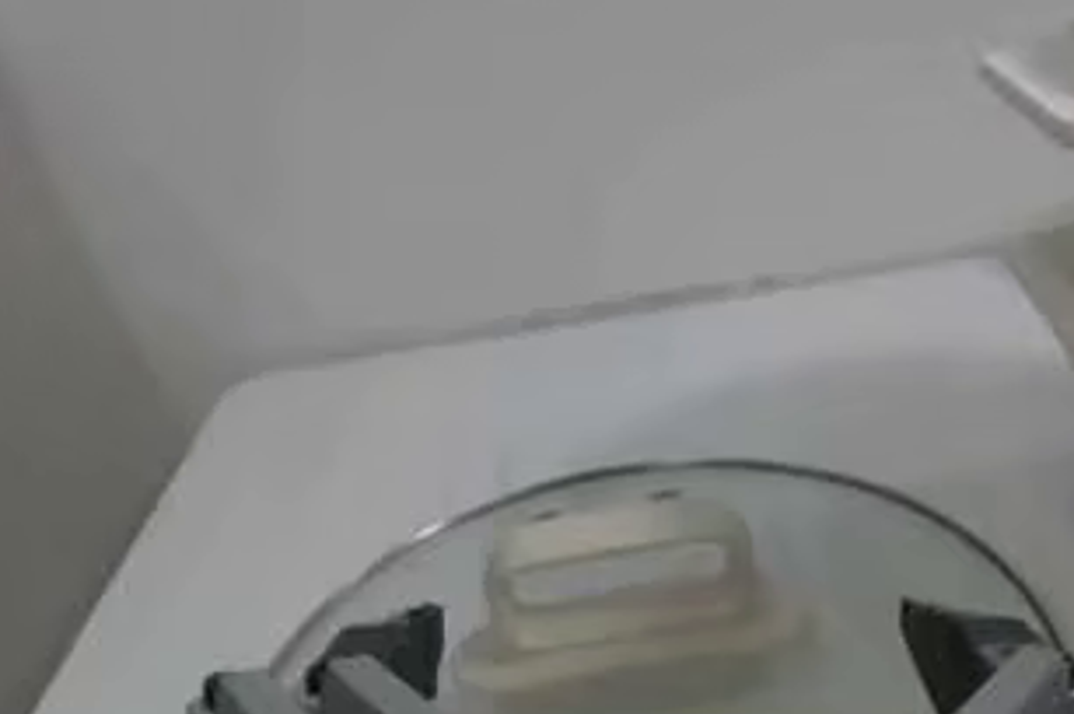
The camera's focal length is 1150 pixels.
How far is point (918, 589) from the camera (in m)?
0.420
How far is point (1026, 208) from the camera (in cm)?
68.9
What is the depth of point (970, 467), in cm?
49.1
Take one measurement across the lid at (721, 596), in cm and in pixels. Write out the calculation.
Real span ≈ 27.1 cm
Endpoints: (334, 596), (1030, 596)
Apparent span = 1030 - 334 = 696 px
